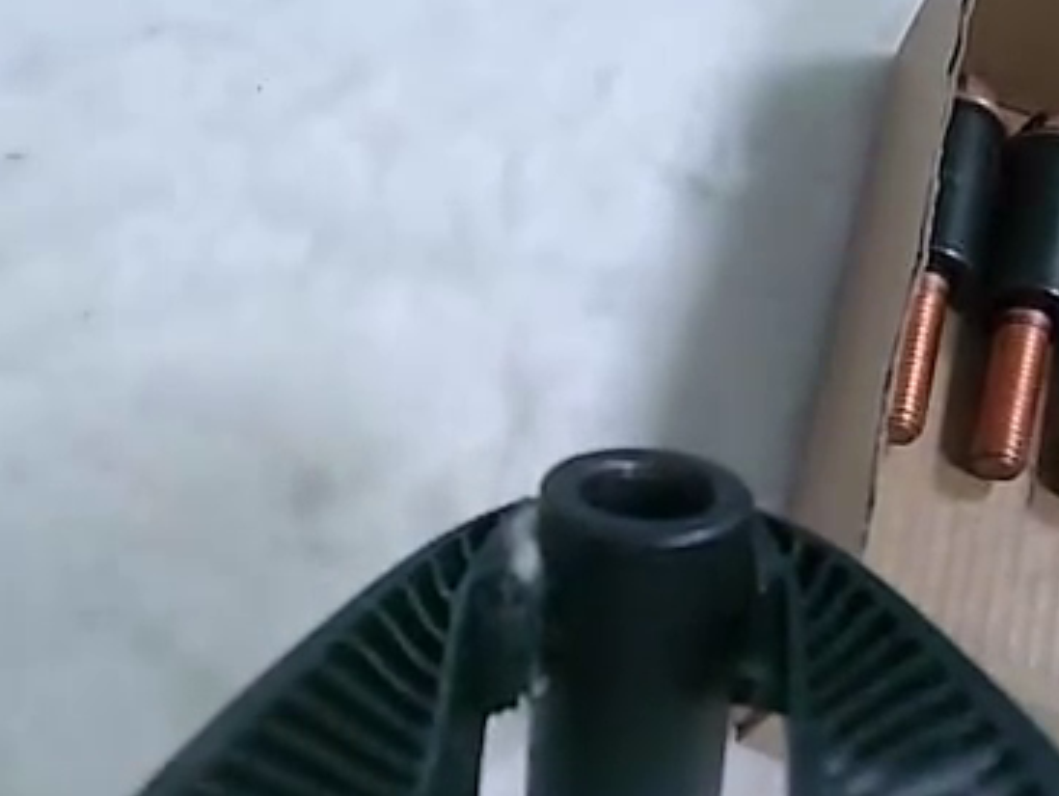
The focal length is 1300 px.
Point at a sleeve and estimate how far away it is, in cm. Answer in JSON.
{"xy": [632, 722], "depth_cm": 12.7}
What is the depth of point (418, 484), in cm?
20.2
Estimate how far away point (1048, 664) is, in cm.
21.2
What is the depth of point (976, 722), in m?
0.098
